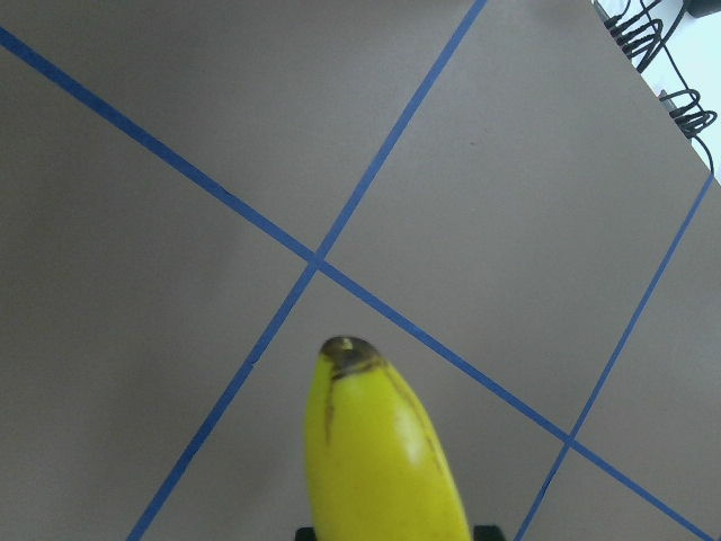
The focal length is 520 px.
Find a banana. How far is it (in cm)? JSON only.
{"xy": [381, 485], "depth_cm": 15.1}
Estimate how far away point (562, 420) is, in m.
0.61
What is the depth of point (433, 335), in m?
0.52
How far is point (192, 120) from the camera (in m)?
0.40
